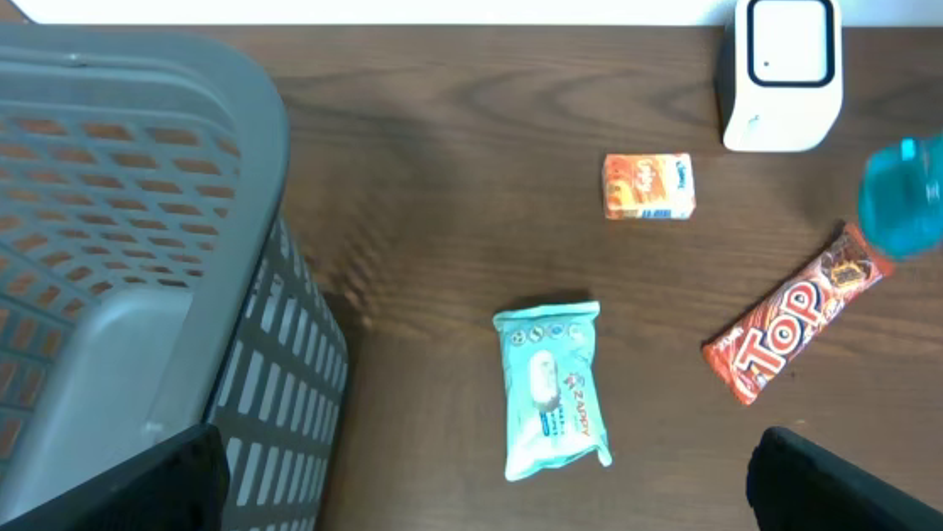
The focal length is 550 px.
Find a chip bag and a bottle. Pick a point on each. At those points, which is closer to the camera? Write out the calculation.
Chip bag: at (556, 432), depth ≈ 39.2 cm
Bottle: at (940, 180), depth ≈ 30.8 cm
Depths: 30.8 < 39.2
Closer to the camera: bottle
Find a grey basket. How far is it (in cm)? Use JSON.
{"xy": [136, 323], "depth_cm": 46.8}
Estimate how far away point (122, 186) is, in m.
0.33
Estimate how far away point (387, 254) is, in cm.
49.3
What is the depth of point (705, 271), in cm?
46.9
